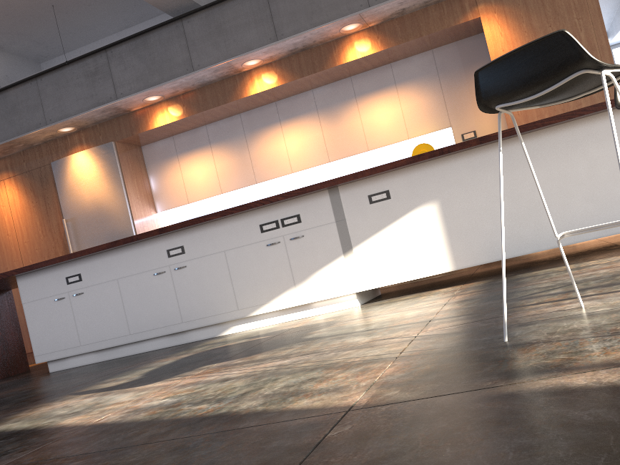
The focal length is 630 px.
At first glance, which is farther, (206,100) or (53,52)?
(53,52)

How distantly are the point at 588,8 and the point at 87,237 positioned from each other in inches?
242

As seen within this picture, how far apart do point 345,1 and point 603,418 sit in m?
5.95

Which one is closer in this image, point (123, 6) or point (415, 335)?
point (415, 335)

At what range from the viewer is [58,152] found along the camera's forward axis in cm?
811

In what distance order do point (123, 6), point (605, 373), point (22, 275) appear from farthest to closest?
point (123, 6) > point (22, 275) > point (605, 373)

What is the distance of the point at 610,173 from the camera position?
4152mm

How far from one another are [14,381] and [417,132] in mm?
4823

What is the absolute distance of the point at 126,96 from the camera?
720 cm

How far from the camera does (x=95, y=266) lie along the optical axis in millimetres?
5454

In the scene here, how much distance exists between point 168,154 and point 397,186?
174 inches

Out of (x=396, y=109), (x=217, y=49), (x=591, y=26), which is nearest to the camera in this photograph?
(x=591, y=26)

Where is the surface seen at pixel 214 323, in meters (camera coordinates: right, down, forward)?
(-0.77, 0.74, 5.10)

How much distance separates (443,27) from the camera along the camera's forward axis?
6555 mm

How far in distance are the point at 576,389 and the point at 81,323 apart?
499cm

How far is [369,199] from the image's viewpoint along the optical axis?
4.67 metres

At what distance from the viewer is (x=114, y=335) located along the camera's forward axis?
541cm

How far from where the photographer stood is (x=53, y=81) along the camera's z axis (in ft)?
24.6

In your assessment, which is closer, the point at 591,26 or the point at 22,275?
the point at 22,275

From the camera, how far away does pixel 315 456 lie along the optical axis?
3.95 feet

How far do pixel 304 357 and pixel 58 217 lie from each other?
638cm

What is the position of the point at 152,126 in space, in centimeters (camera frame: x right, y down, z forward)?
(-188, -126, 767)

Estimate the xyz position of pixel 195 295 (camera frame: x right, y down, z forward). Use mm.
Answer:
(-929, 509, 5150)
